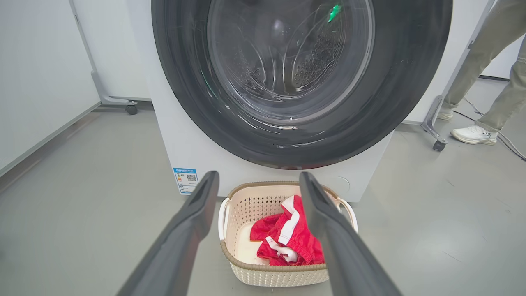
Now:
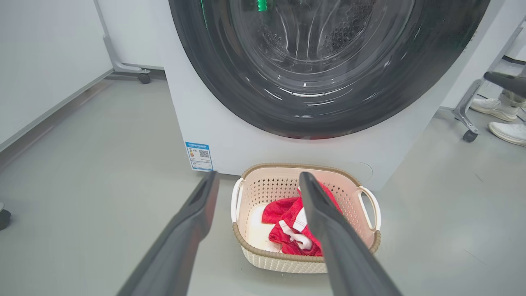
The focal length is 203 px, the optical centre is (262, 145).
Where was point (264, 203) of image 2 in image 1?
[251, 221]
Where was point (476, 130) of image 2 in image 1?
[444, 140]
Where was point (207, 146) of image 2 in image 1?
[194, 170]
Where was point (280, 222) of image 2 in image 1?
[267, 238]
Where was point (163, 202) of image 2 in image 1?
[152, 229]
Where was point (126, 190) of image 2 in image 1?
[114, 219]
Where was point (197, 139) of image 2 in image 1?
[184, 165]
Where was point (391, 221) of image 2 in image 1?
[372, 230]
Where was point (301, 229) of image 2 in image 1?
[286, 242]
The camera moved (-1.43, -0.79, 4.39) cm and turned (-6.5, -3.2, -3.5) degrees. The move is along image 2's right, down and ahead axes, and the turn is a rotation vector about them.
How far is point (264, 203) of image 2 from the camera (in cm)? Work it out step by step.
Same point in image 1: (251, 221)
Lens distortion: small
With the camera's turn undone = (251, 221) rotated by (6.5, 3.2, 3.5) degrees = (259, 195)
Shift in y = 195 - 203 = -8 px, too small to triangulate
Estimated depth: about 55.1 cm
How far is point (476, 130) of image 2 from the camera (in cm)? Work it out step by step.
Same point in image 1: (444, 140)
Lens distortion: too large to triangulate
Estimated depth: about 85.6 cm
